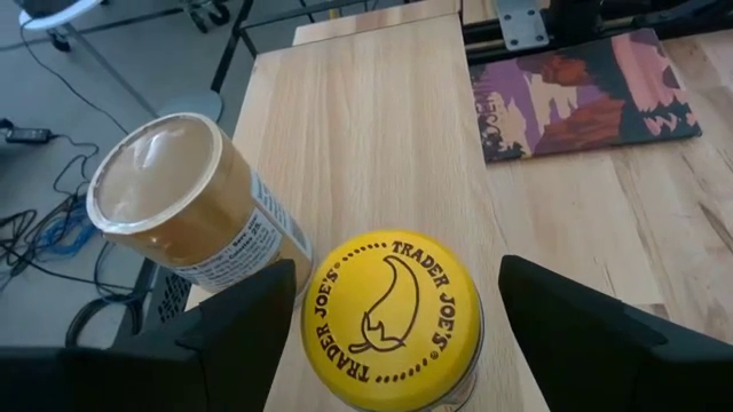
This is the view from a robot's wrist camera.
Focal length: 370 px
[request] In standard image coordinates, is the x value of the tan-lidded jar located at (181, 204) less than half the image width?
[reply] yes
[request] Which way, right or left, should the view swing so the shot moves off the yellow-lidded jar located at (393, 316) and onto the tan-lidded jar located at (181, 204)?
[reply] left
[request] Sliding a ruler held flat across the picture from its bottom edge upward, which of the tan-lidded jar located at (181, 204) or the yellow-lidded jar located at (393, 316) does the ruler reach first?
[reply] the yellow-lidded jar
